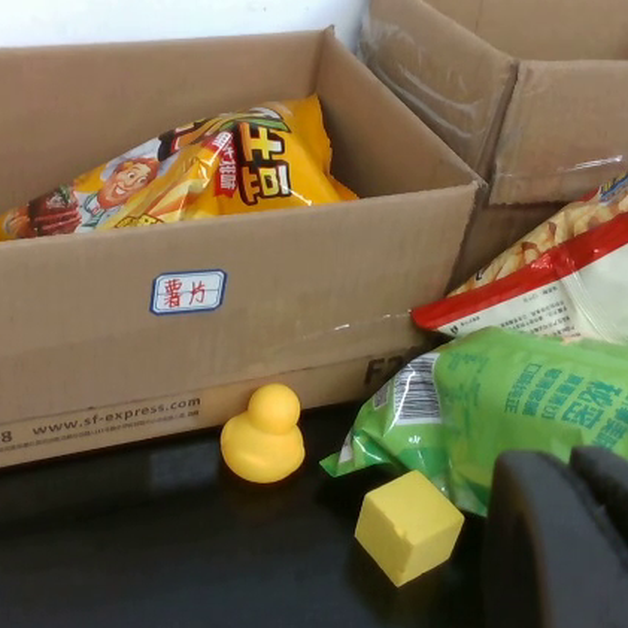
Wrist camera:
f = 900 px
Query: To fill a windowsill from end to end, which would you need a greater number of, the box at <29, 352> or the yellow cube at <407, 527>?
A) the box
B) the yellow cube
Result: B
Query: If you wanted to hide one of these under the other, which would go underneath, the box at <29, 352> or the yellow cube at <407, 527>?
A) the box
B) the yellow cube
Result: B
